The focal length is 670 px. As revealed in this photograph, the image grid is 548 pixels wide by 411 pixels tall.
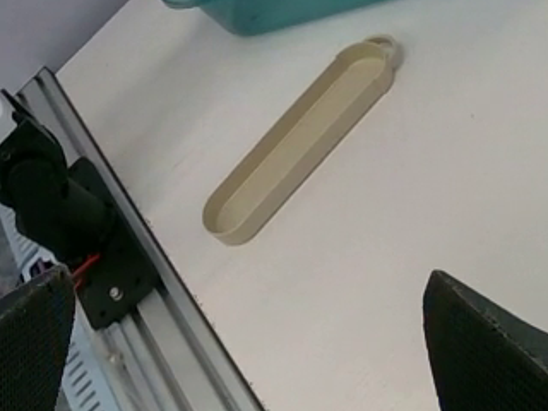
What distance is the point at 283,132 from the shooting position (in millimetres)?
539

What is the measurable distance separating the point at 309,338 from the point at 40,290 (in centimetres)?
33.4

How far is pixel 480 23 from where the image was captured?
0.502 m

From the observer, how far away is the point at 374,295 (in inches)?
17.16

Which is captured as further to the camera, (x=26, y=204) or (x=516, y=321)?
(x=26, y=204)

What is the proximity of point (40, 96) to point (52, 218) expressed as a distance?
1.006ft

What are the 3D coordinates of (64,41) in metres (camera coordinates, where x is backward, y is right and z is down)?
(-0.817, -0.259, -0.202)

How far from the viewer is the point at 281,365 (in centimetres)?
44.5

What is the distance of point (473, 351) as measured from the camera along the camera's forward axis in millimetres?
115

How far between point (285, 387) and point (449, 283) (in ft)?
1.051

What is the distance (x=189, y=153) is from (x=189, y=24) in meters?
0.177

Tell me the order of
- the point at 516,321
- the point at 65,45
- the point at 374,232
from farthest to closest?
1. the point at 65,45
2. the point at 374,232
3. the point at 516,321

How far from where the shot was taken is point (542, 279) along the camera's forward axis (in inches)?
15.18

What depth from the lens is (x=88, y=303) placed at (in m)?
0.558

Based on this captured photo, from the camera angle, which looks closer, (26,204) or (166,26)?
(26,204)

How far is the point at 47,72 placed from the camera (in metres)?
0.809

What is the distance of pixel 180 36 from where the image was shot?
70.0 cm

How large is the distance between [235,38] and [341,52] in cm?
15.3

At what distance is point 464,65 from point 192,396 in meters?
0.307

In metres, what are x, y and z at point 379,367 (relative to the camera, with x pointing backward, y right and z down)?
(-0.410, 0.064, 0.098)

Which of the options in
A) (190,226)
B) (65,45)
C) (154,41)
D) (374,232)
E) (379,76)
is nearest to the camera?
(374,232)

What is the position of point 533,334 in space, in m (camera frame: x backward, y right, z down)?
(-0.106, 0.041, 0.020)
